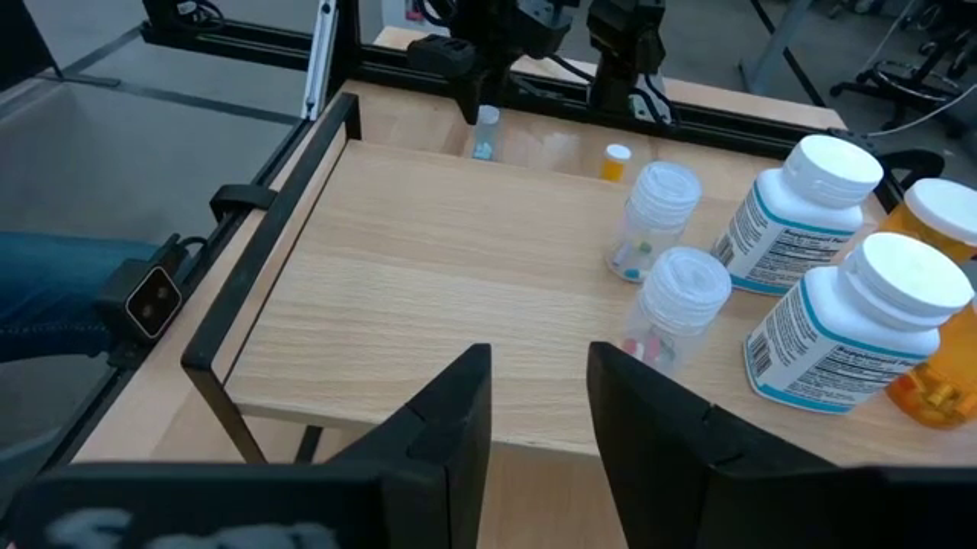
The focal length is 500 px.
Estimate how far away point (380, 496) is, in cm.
3.5
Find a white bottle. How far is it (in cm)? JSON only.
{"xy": [846, 333], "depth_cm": 19.3}
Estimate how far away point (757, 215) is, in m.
0.253
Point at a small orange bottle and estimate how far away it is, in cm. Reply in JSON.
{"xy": [935, 391], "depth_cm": 23.3}
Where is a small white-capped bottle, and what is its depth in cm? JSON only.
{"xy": [666, 192], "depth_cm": 23.9}
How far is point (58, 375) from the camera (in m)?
1.130
